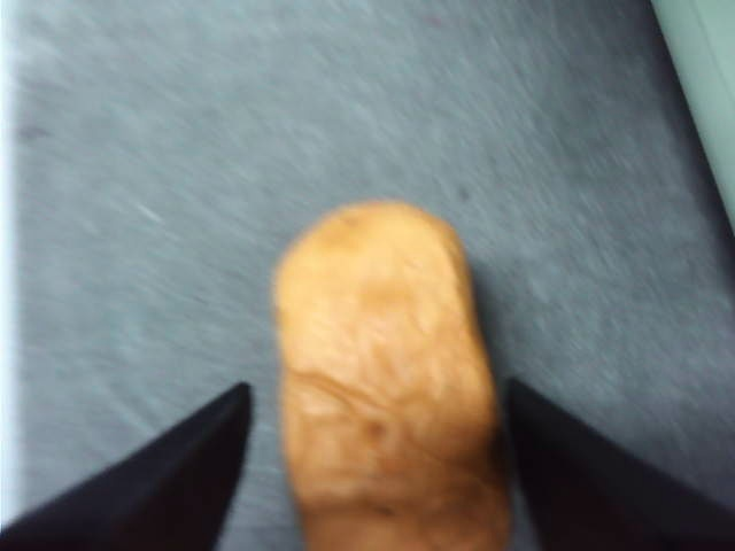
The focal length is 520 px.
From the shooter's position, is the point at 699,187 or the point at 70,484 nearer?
the point at 70,484

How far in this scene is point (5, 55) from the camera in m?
0.18

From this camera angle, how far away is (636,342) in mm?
154

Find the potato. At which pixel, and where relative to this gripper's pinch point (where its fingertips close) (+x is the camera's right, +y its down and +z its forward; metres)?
(389, 380), offset (0.002, -0.008, -0.019)

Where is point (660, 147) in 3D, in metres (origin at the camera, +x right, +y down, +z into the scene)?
(0.092, -0.041, 0.169)

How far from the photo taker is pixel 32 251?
0.520 feet

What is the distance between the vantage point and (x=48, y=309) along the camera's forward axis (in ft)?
0.51

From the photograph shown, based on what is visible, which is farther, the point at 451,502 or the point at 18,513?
the point at 18,513

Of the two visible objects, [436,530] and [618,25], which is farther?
[618,25]

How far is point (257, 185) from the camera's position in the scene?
0.540 ft

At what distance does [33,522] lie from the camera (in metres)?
0.07

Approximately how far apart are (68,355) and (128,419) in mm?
26

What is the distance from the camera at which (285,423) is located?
10.8 centimetres

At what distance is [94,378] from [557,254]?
142 millimetres

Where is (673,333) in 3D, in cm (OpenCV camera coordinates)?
(8.8, 1.8, 15.4)

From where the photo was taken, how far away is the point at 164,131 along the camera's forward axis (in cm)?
16.9

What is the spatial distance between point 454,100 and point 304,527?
135mm

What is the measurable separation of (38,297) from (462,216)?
13.0 centimetres
